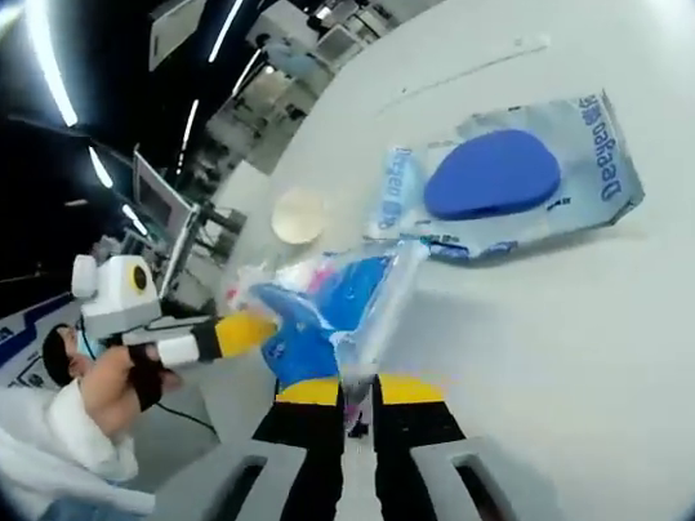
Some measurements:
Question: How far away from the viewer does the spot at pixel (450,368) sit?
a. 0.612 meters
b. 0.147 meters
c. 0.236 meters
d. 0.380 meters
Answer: b

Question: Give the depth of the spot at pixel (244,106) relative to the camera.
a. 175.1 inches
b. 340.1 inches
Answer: a

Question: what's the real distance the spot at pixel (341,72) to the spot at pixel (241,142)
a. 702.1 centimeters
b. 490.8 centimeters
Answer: b

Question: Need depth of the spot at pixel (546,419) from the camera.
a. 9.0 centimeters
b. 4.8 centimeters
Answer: a

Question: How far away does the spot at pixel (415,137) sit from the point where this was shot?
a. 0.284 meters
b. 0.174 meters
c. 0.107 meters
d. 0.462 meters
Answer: a

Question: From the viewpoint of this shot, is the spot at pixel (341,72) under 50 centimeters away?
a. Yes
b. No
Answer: b

